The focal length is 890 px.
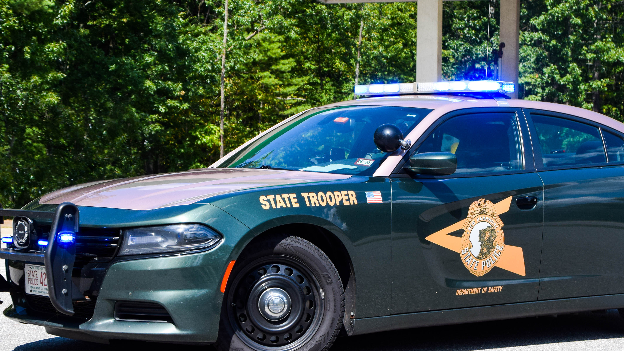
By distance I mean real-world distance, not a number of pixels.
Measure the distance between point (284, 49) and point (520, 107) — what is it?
36.9 meters

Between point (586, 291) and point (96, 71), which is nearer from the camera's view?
point (586, 291)

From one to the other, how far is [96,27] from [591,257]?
33.5 metres

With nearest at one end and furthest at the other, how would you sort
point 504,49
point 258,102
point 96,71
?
point 504,49, point 96,71, point 258,102

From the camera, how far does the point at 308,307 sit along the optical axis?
16.6 feet

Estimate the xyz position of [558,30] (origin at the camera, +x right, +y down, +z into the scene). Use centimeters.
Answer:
(1077, -634, 3850)

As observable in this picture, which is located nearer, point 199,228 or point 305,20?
point 199,228

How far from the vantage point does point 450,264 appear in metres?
5.49

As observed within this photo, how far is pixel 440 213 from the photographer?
17.9 feet

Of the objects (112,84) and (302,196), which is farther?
(112,84)

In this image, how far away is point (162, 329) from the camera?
15.5 ft

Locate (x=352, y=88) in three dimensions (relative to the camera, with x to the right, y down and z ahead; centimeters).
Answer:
(209, -450, 4595)

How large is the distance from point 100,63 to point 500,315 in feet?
104

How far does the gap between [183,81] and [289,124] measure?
3130cm

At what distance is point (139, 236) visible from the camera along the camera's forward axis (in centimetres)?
472

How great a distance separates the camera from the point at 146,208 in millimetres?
4757

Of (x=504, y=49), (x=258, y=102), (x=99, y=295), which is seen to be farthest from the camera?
(x=258, y=102)

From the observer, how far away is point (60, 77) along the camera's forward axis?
104 feet

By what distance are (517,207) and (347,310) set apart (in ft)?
4.45

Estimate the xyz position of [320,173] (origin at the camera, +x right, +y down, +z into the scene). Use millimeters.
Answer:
(52, -12, 5494)

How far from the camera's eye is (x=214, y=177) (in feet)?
17.9

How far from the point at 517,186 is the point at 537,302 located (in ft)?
2.58

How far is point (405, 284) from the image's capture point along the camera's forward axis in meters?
5.34
